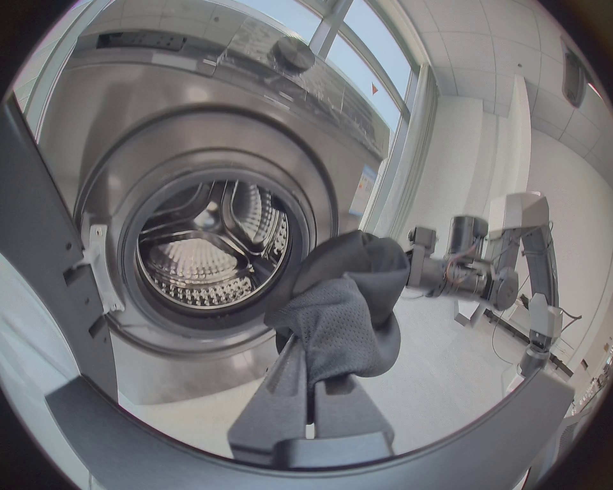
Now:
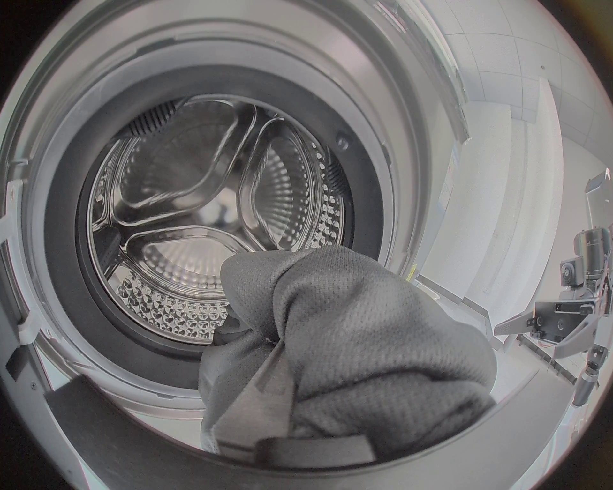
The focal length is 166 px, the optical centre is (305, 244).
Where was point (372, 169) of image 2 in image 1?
[285, 207]
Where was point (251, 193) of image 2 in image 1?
[227, 205]
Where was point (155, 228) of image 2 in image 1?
[158, 235]
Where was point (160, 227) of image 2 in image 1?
[161, 234]
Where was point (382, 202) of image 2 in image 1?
[294, 221]
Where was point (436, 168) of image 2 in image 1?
[342, 191]
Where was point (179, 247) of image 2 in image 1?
[176, 248]
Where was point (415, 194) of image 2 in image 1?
[324, 210]
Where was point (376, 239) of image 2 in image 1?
[297, 239]
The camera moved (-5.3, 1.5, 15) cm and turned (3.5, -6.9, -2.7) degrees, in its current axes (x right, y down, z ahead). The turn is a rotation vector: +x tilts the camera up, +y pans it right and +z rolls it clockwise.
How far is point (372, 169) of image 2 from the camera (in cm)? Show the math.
Match in image 1: (285, 207)
Lens distortion: too large to triangulate
Depth by eye ≈ 12.1 cm
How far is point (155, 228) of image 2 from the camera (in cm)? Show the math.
Match in image 1: (158, 235)
Lens distortion: too large to triangulate
Depth by eye ≈ 28.3 cm
